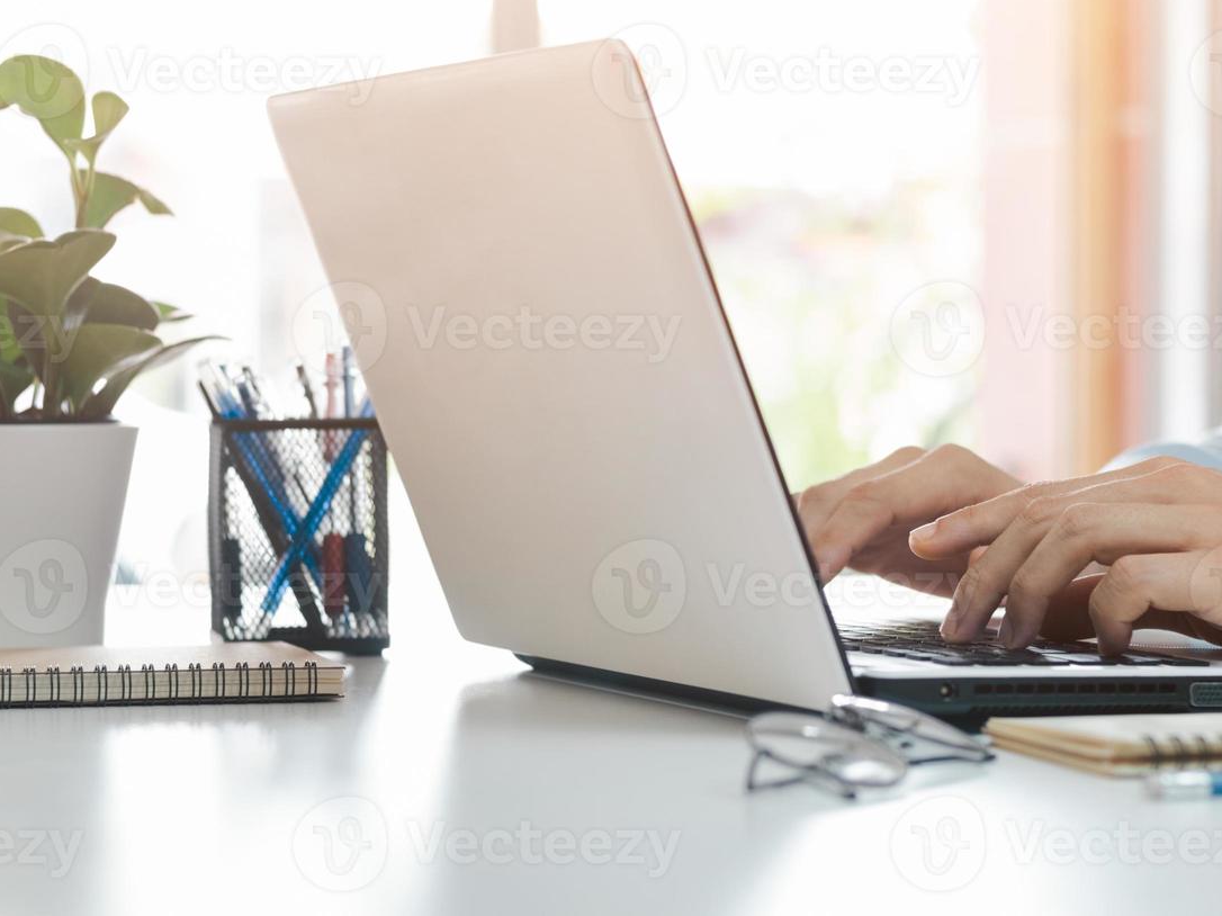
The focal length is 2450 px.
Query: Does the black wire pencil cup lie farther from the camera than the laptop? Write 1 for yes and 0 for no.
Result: 1
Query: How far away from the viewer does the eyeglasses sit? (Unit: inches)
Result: About 30.2 inches
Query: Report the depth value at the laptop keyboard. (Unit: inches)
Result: About 35.6 inches
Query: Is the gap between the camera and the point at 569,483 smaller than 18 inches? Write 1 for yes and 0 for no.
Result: 0
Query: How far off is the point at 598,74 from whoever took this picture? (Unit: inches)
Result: About 31.7 inches
